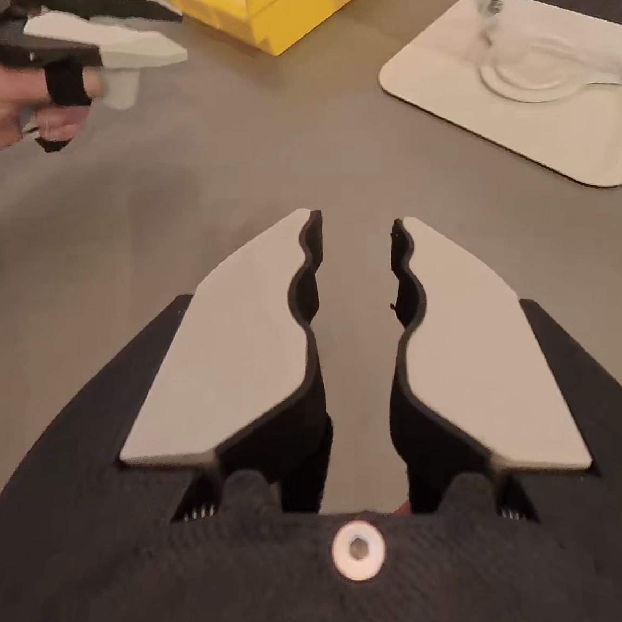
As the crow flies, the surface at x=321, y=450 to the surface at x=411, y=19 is 39.6 cm.
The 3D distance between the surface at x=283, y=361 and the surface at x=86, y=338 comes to 28.4 cm.
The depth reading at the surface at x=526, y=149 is 28.7 cm.
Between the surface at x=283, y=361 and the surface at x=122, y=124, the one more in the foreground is the surface at x=283, y=361.
